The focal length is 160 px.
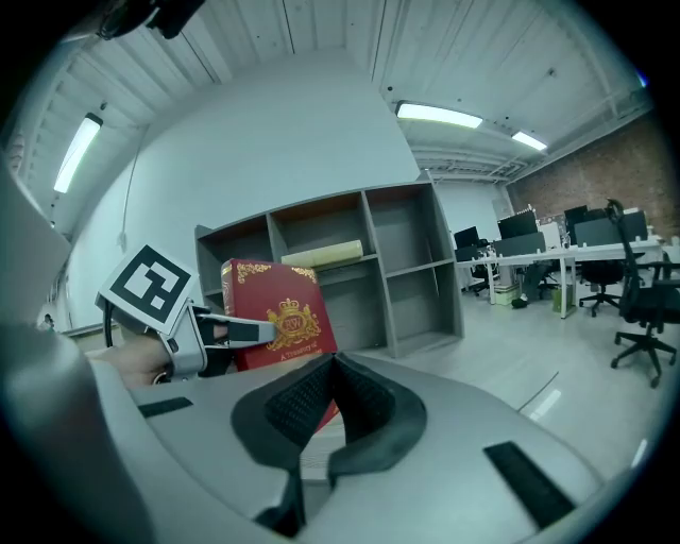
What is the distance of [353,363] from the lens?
8.9 cm

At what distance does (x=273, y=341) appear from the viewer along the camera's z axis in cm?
18.9

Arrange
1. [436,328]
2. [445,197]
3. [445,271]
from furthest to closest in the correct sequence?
[445,197], [436,328], [445,271]

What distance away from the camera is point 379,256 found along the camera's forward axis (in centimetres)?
45.8

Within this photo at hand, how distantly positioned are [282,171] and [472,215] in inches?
177.61

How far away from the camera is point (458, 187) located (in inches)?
126.44

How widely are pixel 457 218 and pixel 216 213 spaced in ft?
14.39

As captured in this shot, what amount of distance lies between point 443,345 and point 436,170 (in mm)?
4053

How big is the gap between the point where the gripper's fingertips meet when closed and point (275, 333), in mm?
112

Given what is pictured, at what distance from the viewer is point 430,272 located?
0.59 meters

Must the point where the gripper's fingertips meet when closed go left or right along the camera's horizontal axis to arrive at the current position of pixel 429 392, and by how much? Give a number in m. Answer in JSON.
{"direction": "right", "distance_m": 0.046}

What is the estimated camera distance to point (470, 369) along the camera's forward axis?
0.963ft

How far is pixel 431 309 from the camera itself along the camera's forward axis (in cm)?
58.4

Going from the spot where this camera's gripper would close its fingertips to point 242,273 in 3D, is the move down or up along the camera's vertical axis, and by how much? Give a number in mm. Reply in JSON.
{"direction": "up", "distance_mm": 52}

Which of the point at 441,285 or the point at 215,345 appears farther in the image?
the point at 441,285

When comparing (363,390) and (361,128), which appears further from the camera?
(361,128)

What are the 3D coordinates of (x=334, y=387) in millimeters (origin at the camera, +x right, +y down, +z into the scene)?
(-4, 81, 99)

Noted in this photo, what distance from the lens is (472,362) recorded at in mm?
313

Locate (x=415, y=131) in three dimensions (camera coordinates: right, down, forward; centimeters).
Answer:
(118.6, -218.8, 185.7)

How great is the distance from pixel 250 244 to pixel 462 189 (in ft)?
15.74

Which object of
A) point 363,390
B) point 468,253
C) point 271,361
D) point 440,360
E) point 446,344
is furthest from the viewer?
point 468,253

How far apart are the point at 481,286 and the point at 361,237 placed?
3.50 meters

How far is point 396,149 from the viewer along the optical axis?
2.004 ft

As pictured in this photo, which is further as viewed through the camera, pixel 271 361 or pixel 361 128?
pixel 361 128

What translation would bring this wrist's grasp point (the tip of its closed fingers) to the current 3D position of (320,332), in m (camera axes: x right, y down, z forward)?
(-0.024, 0.045, 0.147)

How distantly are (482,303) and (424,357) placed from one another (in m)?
2.61

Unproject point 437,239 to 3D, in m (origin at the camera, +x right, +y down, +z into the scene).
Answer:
(0.352, -0.119, 0.518)
